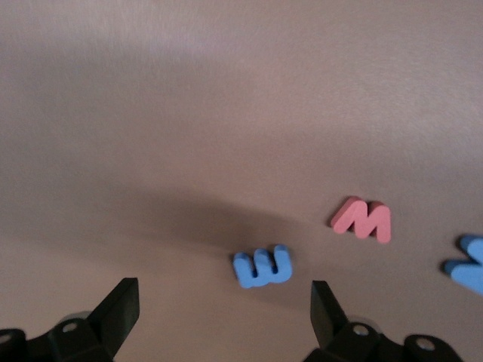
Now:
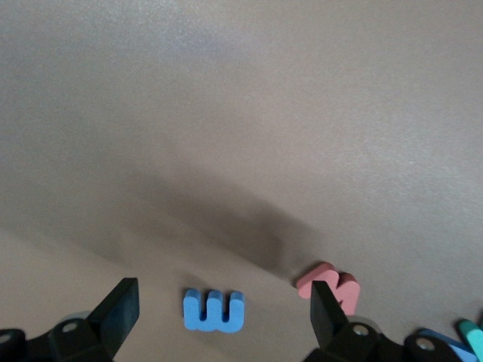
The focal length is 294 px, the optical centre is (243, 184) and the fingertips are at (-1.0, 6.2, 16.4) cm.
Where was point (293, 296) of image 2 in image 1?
[330, 235]
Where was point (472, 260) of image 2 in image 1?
out of view
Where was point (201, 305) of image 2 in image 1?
[250, 264]
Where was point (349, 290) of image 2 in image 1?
[381, 215]
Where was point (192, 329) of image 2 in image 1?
[249, 287]
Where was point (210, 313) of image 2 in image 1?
[260, 269]
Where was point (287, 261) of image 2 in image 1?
[315, 205]
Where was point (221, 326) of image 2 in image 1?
[273, 278]
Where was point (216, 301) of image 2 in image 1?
[262, 257]
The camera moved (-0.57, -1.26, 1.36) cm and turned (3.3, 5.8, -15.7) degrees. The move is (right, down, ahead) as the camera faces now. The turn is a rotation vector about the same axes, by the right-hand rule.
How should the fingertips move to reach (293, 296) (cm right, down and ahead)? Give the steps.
Match in image 1: (330, 235)
Lens distortion: small
With the camera's turn undone = (330, 235) rotated by (-3.3, -5.8, 15.7) degrees = (281, 269)
Parallax in y = 269 − 296 = -27 px
Pixels from centre = 269 − 184 = 85 px
Depth = (focal length × move down − pixels from centre × move ahead) / parallax = (294 × (-1.26) − 85 × 1.36) / (-27) = (-370.44 − 115.6) / (-27) = -486.04 / (-27) = 18.0 cm
Right of the camera = (x − centre x) × depth / focal length = (293 − 243) × 18.0 / 294 = 3.1 cm
Down from the camera = (y − centre y) × depth / focal length = (296 − 184) × 18.0 / 294 = 6.9 cm
From the fingertips = (right, down, depth) − fingertips = (3.1, 6.9, 18.0) − (-1.0, 6.2, 16.4) = (4.1, 0.7, 1.6) cm
Would closing now pinch that exact spot? no
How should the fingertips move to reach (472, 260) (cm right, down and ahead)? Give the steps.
Match in image 1: out of view, so can't triangulate
Depth by eye ≈ 16.4 cm
Right of the camera = (x − centre x) × depth / focal length = (472 − 243) × 16.4 / 294 = 12.8 cm
Down from the camera = (y − centre y) × depth / focal length = (260 − 184) × 16.4 / 294 = 4.2 cm
From the fingertips = (right, down, depth) − fingertips = (12.8, 4.2, 16.4) − (-1.0, 6.2, 16.4) = (13.8, -2.0, 0.0) cm
Would closing now pinch that exact spot? no
